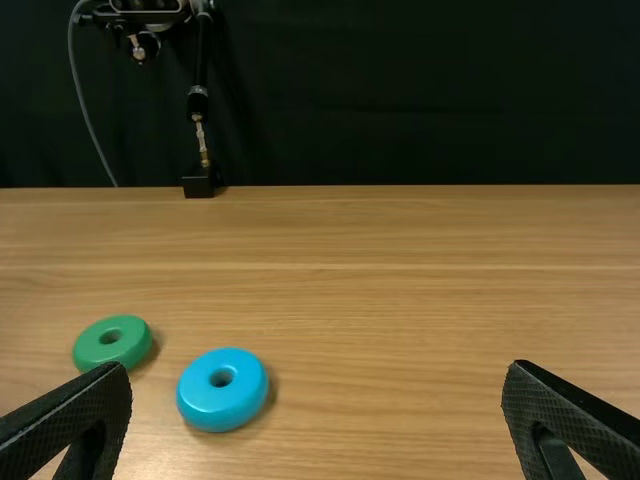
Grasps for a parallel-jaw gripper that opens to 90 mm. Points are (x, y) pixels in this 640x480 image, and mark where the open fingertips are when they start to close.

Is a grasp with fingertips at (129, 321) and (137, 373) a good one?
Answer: Yes

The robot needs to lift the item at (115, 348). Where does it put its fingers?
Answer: [[61, 374], [163, 329]]

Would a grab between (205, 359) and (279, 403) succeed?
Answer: Yes

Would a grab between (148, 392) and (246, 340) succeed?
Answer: No

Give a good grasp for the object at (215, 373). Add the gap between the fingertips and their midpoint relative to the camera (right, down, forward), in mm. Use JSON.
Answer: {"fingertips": [[162, 415], [282, 377]], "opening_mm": 85, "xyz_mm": [-63, 110, 275]}

